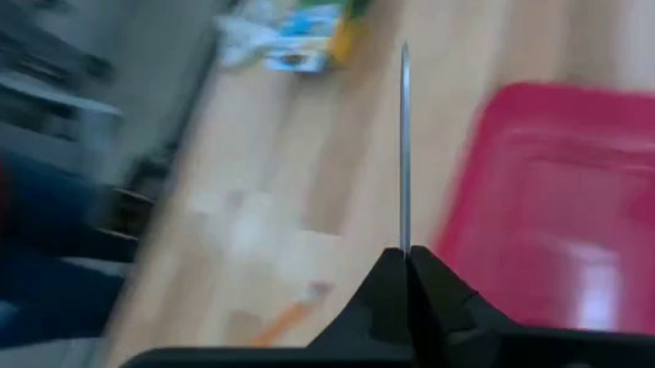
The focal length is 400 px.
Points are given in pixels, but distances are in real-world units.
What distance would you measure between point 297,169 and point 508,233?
18.4 centimetres

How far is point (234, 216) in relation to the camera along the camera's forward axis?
36.9 cm

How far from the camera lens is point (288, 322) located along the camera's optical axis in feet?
0.969

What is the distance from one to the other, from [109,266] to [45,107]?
59.60 inches

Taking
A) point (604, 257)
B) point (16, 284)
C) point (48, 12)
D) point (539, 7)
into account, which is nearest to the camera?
point (604, 257)

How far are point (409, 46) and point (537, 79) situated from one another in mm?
114

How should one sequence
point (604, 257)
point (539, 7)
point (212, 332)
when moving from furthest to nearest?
point (212, 332), point (539, 7), point (604, 257)

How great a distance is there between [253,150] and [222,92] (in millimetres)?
107

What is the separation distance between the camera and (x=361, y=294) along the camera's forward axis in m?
0.076

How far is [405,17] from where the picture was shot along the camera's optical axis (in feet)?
1.168

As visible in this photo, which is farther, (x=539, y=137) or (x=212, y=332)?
(x=212, y=332)

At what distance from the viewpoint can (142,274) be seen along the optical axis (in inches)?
15.98

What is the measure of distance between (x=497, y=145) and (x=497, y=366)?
242mm

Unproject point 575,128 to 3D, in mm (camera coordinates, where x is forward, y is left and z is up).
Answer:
(240, -156, 35)

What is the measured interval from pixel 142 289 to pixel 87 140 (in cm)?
201.3

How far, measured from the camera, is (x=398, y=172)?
29.7cm

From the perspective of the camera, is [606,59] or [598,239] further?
[606,59]

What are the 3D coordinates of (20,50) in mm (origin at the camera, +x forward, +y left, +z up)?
(2187, 1607, 698)

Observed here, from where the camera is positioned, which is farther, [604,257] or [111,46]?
[111,46]

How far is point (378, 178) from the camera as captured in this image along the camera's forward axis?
0.304m

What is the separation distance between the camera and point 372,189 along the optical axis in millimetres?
303

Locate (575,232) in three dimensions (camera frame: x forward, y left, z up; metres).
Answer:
(0.219, -0.144, -0.028)

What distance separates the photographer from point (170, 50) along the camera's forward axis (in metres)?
2.136
